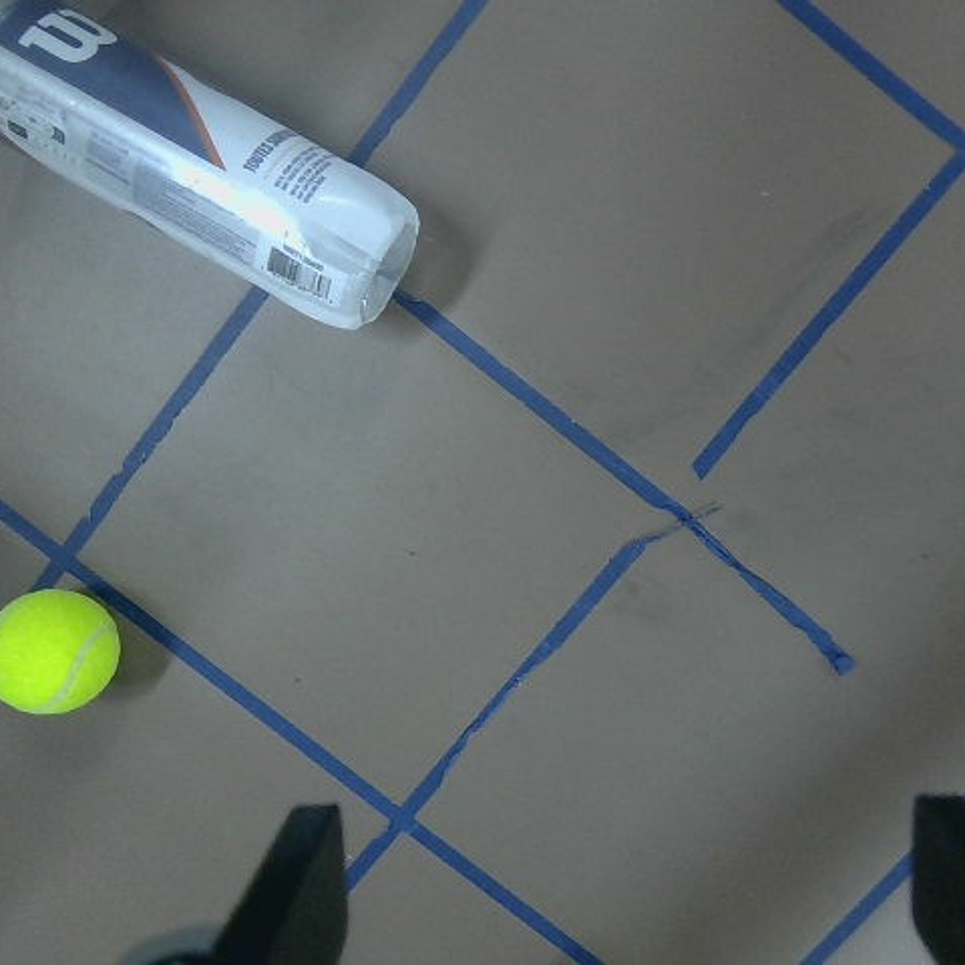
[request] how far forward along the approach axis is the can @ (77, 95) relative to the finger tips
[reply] Approx. 0.280 metres
